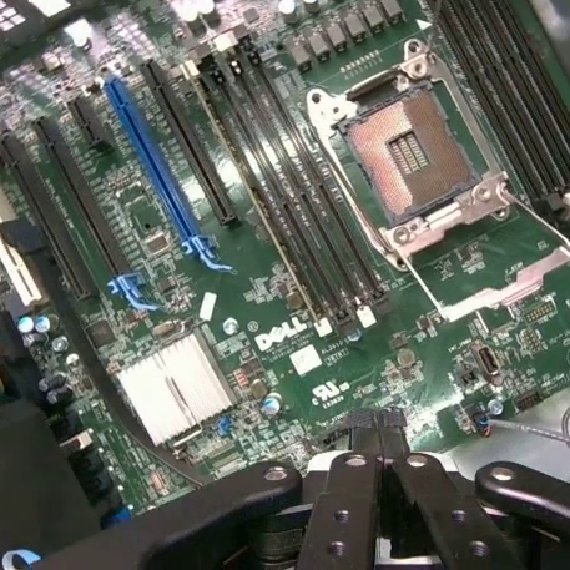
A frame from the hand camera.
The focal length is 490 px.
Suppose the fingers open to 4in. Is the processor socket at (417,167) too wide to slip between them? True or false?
false
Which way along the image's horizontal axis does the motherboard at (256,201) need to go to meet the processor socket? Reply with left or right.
right
